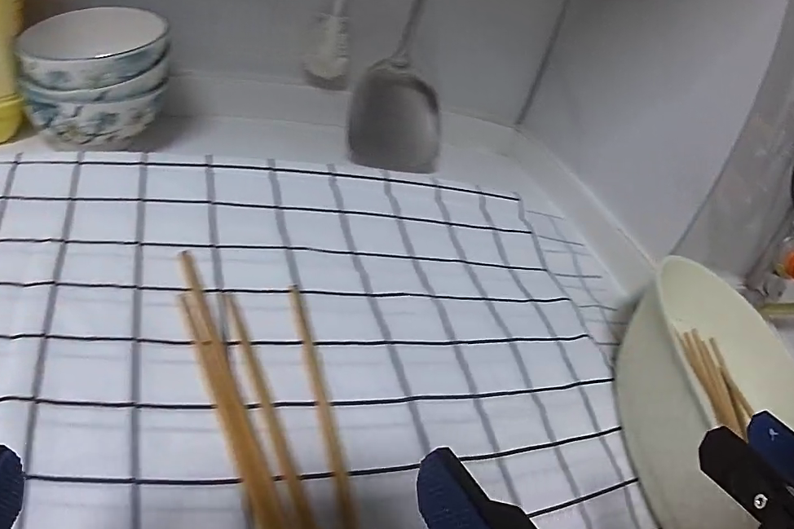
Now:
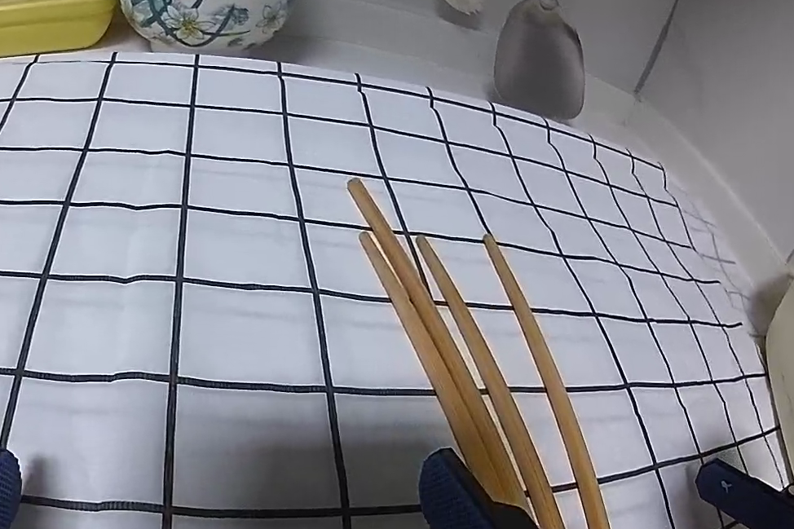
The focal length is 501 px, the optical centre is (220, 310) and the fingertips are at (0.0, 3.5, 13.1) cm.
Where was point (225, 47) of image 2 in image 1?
[105, 142]
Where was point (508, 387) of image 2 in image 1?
[275, 403]
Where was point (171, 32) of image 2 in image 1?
[61, 134]
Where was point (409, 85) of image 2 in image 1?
[254, 160]
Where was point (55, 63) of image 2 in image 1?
out of view
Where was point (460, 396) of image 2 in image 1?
[228, 410]
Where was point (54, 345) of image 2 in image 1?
out of view
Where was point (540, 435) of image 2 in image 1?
[301, 438]
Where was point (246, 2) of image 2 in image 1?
[115, 108]
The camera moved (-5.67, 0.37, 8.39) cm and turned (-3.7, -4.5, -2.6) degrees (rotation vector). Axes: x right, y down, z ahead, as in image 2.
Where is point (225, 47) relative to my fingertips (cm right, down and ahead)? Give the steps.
In image 1: (105, 142)
Lens distortion: too large to triangulate
Depth by eye ≈ 26.8 cm
Right of the camera ≈ 0.3 cm
Down from the camera ≈ -15.6 cm
Offset = (right, down, depth) − fingertips = (0.3, -15.6, 26.8) − (0.0, 3.5, 13.1) = (0.3, -19.1, 13.7) cm
Between the fingers? no
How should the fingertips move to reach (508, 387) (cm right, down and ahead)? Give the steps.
In image 1: (275, 403)
Lens distortion: too large to triangulate
Depth by eye ≈ 15.5 cm
Right of the camera ≈ 10.2 cm
Down from the camera ≈ 2.7 cm
Offset = (right, down, depth) − fingertips = (10.2, 2.7, 15.5) − (0.0, 3.5, 13.1) = (10.2, -0.8, 2.4) cm
Between the fingers? no
